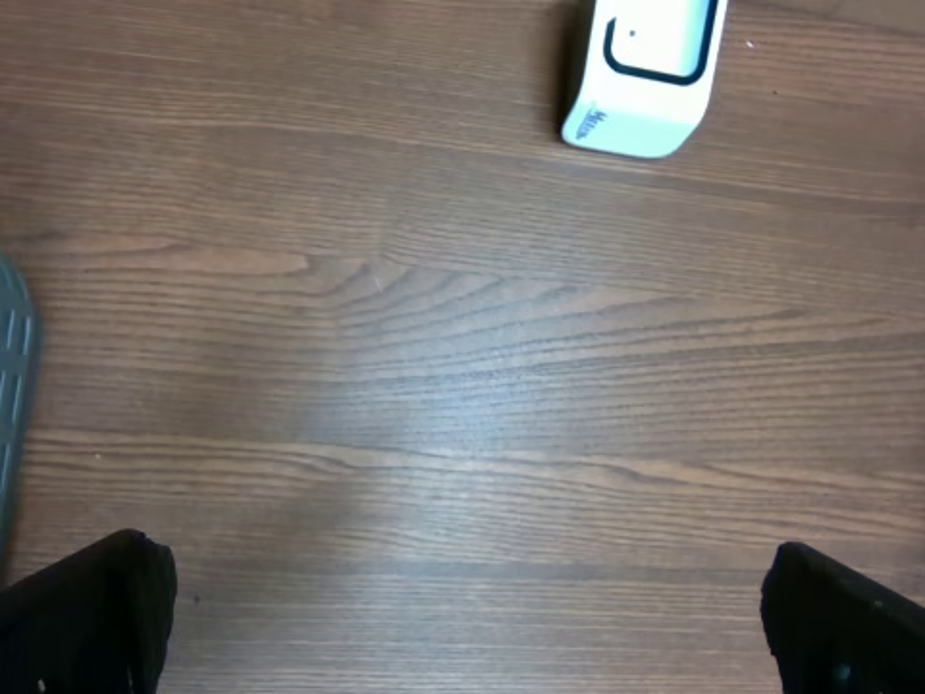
Operator: In the approach direction, what's the distance between the fingertips and the white scanner?
(a) 15 inches
(b) 4 inches
(c) 8 inches
Robot: a
Operator: Which way and how far, horizontally and vertically, to line the fingers up with the white scanner?
(a) 5 inches to the right / 2 inches down
(b) 5 inches to the right / 2 inches up
(c) 5 inches to the left / 2 inches down
(d) 5 inches to the left / 2 inches up
Robot: b
